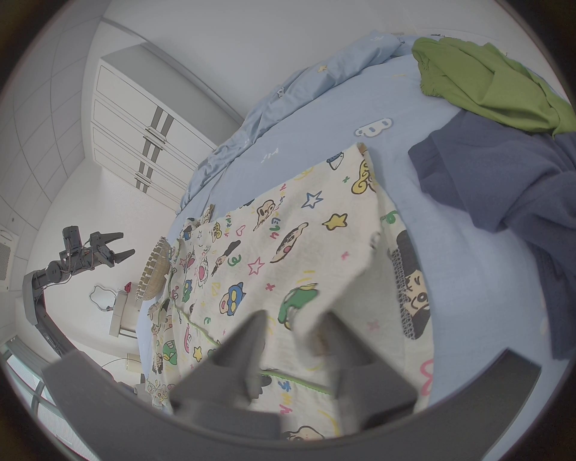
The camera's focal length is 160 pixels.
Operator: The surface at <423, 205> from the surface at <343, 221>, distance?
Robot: 0.066 m
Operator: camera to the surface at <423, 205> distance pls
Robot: 0.092 m
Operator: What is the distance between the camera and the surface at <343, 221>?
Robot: 0.127 m
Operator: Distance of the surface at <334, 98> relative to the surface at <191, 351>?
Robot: 0.566 m
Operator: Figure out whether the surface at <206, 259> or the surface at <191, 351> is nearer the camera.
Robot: The surface at <191, 351>
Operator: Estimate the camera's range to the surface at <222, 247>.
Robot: 0.248 m
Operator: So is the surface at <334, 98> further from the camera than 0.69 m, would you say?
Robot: No
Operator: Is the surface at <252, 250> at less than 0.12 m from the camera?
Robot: No
